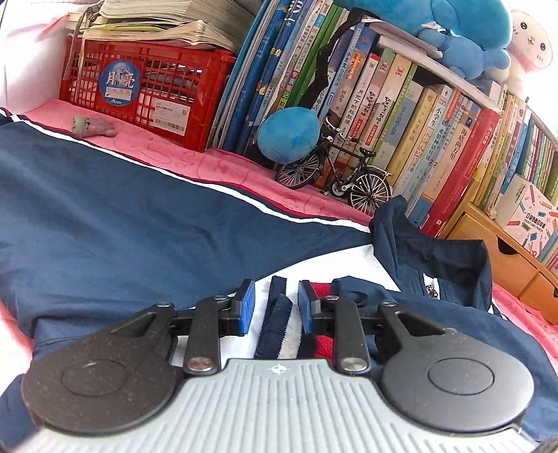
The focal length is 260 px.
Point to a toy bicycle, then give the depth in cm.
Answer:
(335,174), 32.8 cm

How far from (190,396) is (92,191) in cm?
17.8

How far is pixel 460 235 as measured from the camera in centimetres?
31.2

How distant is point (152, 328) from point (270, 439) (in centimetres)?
5.5

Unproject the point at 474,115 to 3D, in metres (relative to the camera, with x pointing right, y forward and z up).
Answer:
(0.274, 0.264, 0.154)

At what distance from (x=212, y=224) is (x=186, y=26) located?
0.20 m

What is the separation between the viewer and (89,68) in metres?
0.29

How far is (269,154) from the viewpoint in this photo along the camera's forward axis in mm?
296

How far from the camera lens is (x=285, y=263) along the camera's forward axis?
178 mm

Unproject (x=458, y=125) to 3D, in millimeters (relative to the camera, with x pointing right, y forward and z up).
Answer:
(251, 281, 139)

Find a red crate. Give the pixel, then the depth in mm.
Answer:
(146, 94), 303 mm

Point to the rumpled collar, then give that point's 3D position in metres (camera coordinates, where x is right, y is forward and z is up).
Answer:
(436,258), at (0.196, 0.279, -0.041)

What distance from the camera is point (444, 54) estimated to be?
24.9cm

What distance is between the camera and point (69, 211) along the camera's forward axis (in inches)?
5.22

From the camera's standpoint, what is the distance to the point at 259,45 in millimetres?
263

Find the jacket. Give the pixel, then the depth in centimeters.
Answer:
[122,223], 14.8 centimeters

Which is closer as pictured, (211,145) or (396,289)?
(396,289)

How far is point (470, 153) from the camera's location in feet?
0.90

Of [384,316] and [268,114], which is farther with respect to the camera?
[268,114]

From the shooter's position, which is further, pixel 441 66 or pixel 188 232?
pixel 441 66

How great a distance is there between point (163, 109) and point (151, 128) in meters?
0.03

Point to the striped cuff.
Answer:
[279,324]
